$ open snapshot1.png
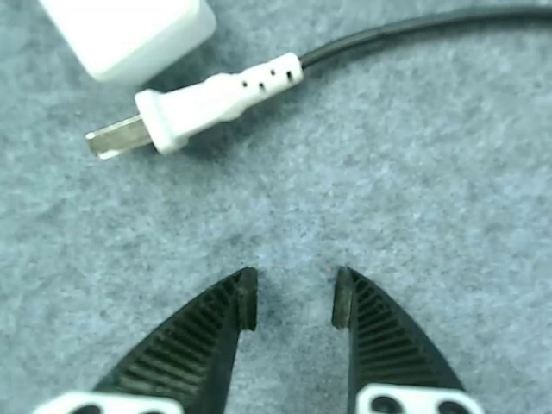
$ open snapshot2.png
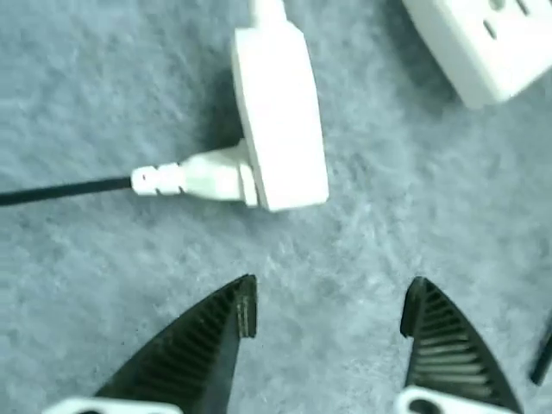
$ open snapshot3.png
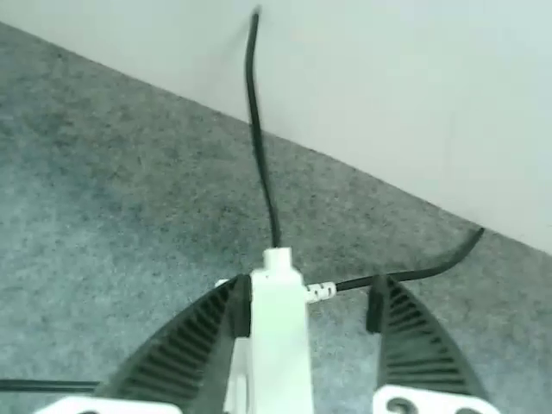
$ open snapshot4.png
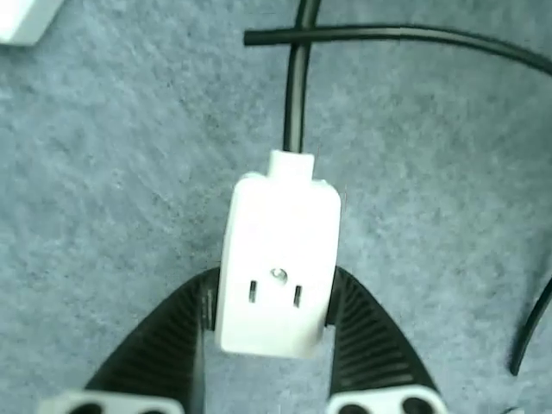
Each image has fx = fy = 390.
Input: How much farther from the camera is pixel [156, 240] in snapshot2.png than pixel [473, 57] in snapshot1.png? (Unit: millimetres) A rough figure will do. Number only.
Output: 44
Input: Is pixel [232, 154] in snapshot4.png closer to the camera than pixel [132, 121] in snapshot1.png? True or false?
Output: False
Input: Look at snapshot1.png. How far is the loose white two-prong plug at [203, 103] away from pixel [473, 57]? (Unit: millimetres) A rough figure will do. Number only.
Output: 71
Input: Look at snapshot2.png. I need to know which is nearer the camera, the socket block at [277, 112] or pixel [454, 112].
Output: socket block at [277, 112]
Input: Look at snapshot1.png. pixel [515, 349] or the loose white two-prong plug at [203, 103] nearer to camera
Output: loose white two-prong plug at [203, 103]
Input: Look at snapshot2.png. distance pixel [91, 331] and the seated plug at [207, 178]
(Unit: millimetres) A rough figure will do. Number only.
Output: 84
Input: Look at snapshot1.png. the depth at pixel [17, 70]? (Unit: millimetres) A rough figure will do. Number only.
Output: 104
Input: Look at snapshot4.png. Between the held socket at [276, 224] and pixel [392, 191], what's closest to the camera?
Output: held socket at [276, 224]
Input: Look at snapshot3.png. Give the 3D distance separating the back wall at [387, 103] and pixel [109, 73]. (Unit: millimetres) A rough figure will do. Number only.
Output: 183
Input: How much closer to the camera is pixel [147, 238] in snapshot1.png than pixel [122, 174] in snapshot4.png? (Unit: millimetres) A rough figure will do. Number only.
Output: 44
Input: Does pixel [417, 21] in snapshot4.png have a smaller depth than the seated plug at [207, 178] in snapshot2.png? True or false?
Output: False
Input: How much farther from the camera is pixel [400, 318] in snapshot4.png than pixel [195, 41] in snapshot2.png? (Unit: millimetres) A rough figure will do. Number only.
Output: 62
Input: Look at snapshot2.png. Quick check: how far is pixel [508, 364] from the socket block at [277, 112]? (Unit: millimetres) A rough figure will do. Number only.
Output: 165
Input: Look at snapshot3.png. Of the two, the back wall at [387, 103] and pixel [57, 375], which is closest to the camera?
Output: pixel [57, 375]
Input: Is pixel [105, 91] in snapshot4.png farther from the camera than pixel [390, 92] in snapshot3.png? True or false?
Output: False
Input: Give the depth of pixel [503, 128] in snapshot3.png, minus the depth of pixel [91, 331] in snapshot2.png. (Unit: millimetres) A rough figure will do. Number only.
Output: 64
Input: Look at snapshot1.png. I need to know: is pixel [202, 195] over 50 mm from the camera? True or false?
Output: True
